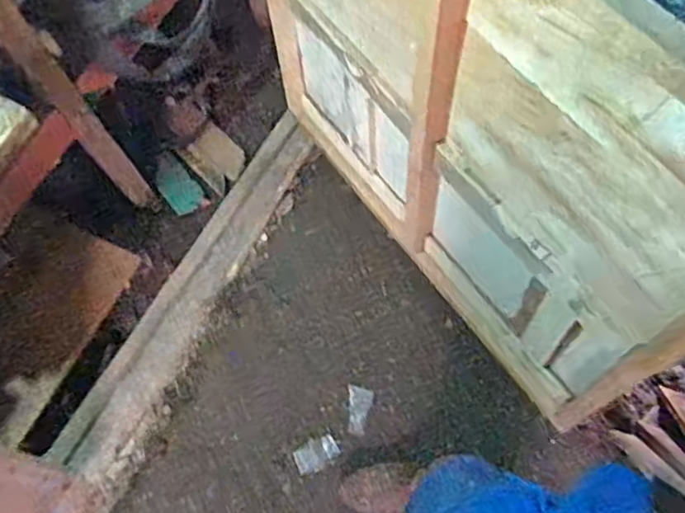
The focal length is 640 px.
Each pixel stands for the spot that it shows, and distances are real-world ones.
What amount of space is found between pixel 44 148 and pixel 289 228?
2.013 ft

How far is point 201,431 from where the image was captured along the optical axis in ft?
4.794

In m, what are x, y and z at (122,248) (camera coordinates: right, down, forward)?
(-0.520, -0.019, 1.523)

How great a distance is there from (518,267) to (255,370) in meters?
0.697

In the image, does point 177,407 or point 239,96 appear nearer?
point 177,407

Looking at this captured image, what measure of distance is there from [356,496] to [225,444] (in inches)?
12.42

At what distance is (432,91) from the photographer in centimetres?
103.9

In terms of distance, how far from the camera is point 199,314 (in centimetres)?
158.7

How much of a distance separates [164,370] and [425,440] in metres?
0.629

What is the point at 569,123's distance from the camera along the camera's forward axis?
0.792m

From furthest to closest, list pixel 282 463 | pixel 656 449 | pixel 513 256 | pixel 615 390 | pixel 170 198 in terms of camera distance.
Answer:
pixel 170 198, pixel 282 463, pixel 656 449, pixel 513 256, pixel 615 390

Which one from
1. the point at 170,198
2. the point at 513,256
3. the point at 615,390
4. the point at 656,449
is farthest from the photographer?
the point at 170,198

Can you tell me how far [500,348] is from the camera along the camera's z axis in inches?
54.38

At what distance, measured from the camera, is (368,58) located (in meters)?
1.209

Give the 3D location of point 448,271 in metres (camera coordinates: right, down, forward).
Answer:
(0.232, 0.033, 1.410)

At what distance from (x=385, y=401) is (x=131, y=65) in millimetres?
927

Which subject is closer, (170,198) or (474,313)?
(474,313)

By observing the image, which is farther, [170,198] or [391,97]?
[170,198]

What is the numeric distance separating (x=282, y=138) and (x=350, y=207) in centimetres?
27.1

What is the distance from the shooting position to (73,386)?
4.849 feet

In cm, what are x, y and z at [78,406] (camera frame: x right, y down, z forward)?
(-60.6, 34.4, 148.1)

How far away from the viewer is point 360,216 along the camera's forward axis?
5.495ft

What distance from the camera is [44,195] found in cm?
135.5
